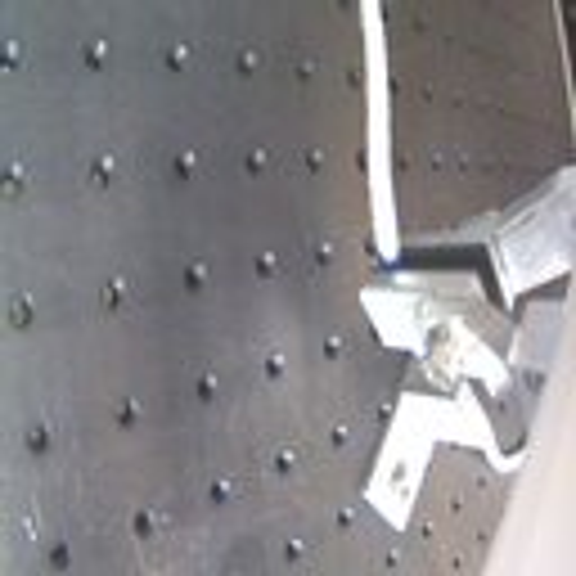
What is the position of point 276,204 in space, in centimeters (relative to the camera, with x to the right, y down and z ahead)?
(-0.3, -2.1, 15.5)

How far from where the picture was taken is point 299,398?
0.159 metres

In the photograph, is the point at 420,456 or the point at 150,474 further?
the point at 420,456

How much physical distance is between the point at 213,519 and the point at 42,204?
8.4cm

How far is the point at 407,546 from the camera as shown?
0.194 meters

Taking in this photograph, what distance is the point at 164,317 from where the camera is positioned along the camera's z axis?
5.17 inches

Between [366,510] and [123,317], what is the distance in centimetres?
11.0

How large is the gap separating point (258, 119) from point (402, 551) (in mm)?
145

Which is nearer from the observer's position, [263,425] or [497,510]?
[263,425]

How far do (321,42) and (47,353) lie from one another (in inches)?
4.88

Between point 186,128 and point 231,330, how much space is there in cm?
4.8

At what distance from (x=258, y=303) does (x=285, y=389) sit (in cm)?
2.4

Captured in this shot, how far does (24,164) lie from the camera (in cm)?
10.9

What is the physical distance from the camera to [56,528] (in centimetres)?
11.1

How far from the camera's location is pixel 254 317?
149 mm

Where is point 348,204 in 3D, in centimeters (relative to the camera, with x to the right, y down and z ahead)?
(2.3, -2.4, 17.5)

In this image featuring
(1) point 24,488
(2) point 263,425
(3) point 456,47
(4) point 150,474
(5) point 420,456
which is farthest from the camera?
(3) point 456,47

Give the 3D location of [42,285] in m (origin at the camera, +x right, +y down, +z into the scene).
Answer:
(-0.062, -0.001, 0.111)

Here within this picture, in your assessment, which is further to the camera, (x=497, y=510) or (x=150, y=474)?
(x=497, y=510)

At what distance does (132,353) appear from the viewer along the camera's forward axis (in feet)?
0.413

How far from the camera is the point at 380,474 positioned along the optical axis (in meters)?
0.178

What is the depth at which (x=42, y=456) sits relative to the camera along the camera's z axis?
110 mm

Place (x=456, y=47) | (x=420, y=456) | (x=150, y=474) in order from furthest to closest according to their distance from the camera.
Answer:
(x=456, y=47), (x=420, y=456), (x=150, y=474)
